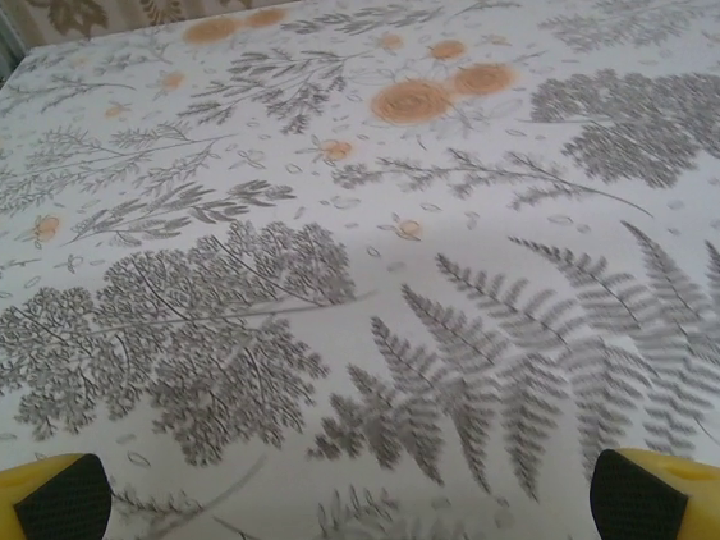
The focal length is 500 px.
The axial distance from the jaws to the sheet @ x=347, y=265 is 11.4 cm.
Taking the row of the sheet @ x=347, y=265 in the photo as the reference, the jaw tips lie below it.
